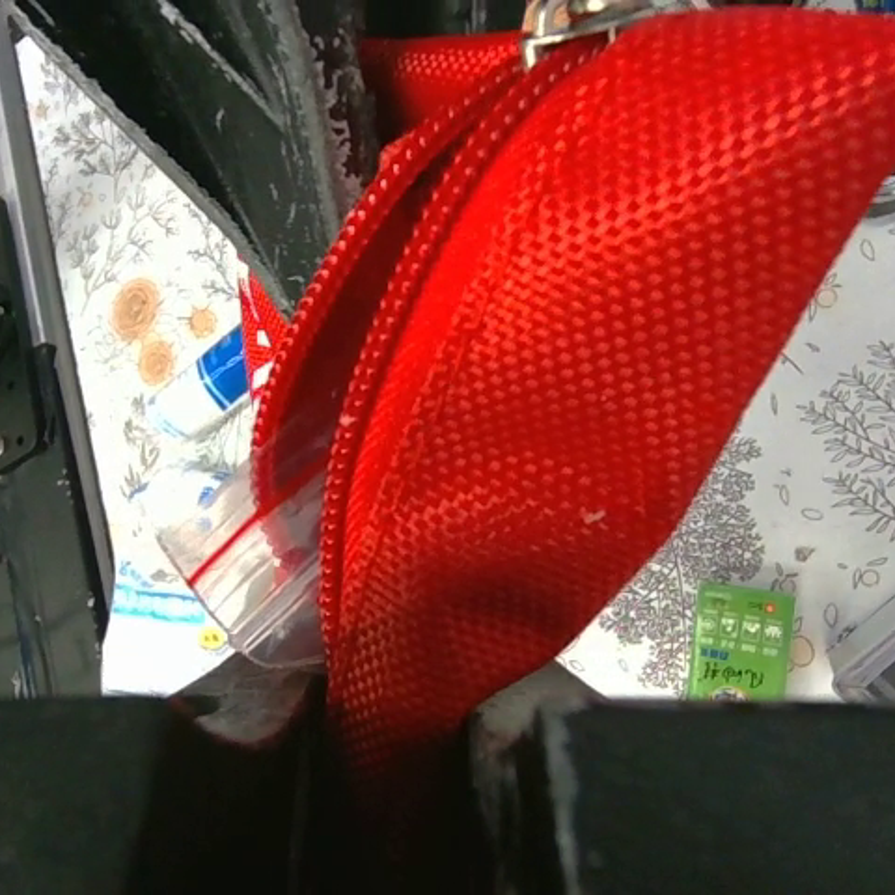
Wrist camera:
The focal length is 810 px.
Relative to the fingertips, the closer of the green packet and the red fabric @ [608, 213] is the red fabric.
